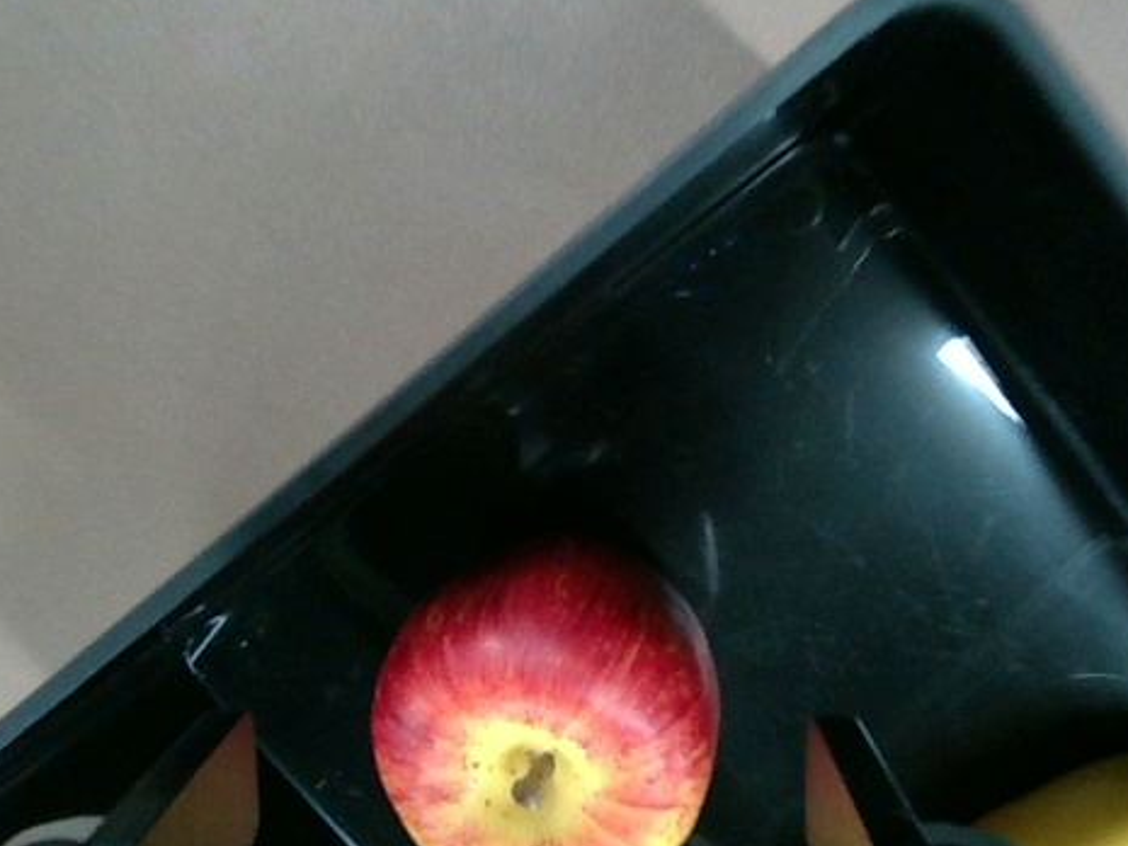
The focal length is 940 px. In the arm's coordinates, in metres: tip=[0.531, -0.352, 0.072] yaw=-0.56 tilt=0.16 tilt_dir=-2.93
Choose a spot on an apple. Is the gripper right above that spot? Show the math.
Apple: at (547, 723)
Going straight down, the gripper lands at: (542, 728)
Gap right in the picture ≈ 0.000 m
Gap up in the picture ≈ 0.001 m
Picture right, in the arm's axes = (cos(yaw), sin(yaw)) = (cos(-0.56), sin(-0.56)) = (0.847, -0.531)
Picture up, in the arm's axes = (-sin(yaw), cos(yaw)) = (0.531, 0.847)
Move = gap right × picture right + gap up × picture up = 0.000 × (0.847, -0.531) + 0.001 × (0.531, 0.847) = (0.001, 0.001) m
Target = tip + move = (0.531, -0.352) + (0.001, 0.001) = (0.532, -0.351) m
Length of the move = √(0.001² + 0.001²) = 0.001 m
Lined up (within 0.02 m)? 0.001 < 0.02, so yes
